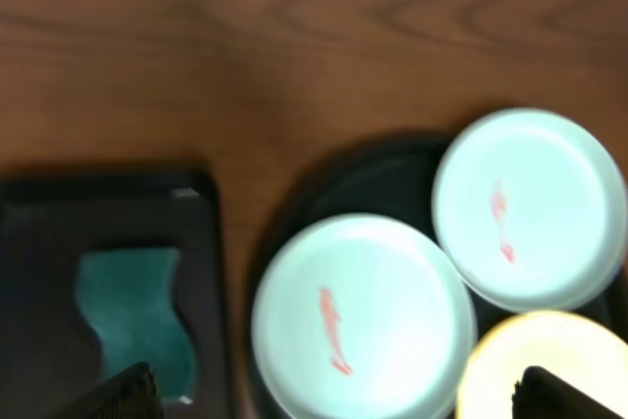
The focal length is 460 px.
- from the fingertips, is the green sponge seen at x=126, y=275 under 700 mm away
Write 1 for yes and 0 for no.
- 1
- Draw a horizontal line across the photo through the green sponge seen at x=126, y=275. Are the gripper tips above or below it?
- below
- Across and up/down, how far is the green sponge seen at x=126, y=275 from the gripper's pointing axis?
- left 159 mm and down 109 mm
